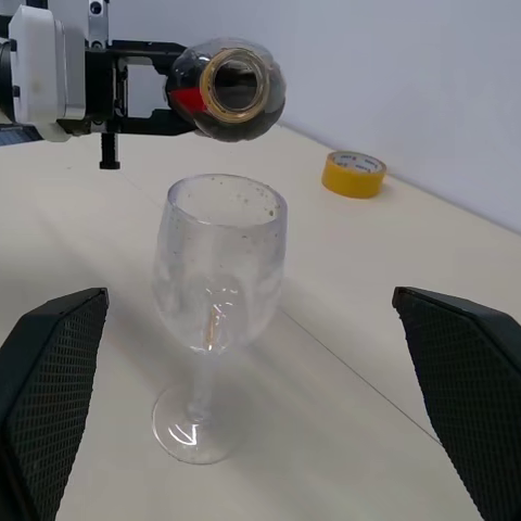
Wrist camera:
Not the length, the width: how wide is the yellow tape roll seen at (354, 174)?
I'd estimate 3 in.
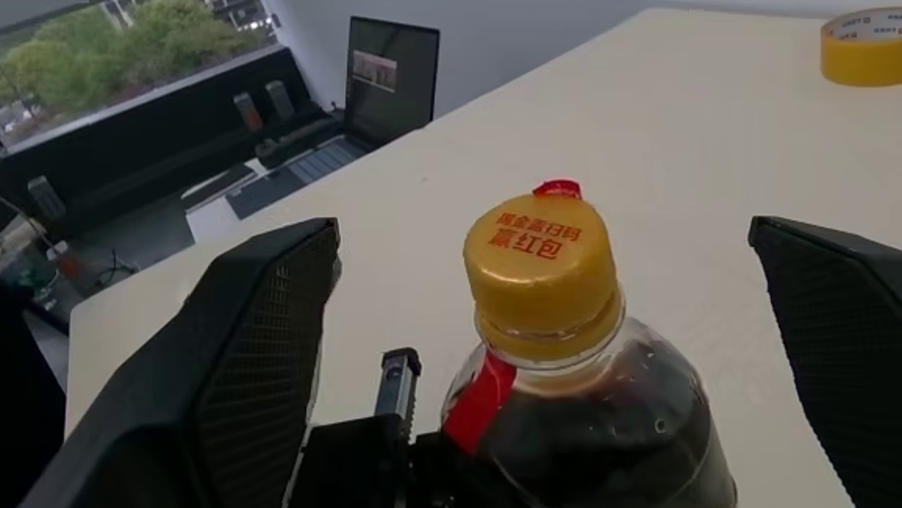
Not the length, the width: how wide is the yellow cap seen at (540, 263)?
I'd estimate 1 in.
